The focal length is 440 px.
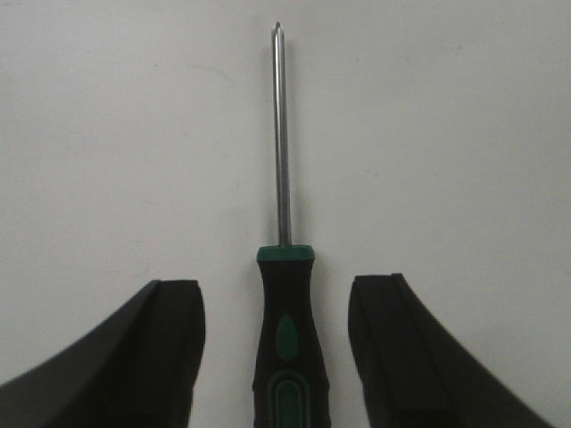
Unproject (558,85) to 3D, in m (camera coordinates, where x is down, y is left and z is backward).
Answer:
(-0.049, -0.128, -0.200)

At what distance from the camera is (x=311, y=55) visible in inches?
8.23

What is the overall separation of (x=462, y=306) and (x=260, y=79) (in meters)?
0.14

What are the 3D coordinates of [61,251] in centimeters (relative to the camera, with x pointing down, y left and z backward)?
(2.8, 10.4, -21.6)

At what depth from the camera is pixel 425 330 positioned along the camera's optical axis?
87 millimetres

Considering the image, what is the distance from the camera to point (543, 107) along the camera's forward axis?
0.656ft

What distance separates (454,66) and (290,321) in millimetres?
136

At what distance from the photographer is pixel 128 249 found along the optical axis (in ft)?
0.70

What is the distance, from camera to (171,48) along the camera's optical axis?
21.5cm

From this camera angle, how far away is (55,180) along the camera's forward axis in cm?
21.7

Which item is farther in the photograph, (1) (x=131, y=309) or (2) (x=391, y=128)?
(2) (x=391, y=128)

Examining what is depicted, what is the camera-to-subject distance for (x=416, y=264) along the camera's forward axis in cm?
20.1

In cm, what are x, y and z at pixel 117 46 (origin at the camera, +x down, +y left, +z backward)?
(-7.2, 7.7, -21.8)

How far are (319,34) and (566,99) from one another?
115 mm

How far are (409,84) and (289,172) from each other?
6.9cm

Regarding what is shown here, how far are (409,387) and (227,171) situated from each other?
0.492 feet

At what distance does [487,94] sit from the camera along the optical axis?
0.20m

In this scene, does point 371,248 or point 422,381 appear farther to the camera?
point 371,248

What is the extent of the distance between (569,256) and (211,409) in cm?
17.5

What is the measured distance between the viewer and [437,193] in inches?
7.94
